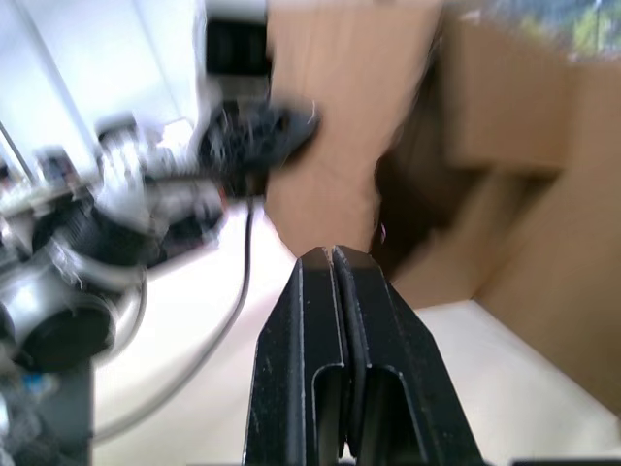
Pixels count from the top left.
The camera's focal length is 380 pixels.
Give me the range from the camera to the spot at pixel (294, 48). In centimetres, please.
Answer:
17.2 cm
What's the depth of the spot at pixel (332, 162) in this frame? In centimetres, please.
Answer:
16.1 cm
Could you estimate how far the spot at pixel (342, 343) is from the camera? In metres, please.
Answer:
0.063 m
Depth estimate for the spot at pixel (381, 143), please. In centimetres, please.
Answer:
13.5 cm
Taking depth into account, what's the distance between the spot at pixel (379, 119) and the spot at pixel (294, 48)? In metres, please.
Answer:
0.067 m
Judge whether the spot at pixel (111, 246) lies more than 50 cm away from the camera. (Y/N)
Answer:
N
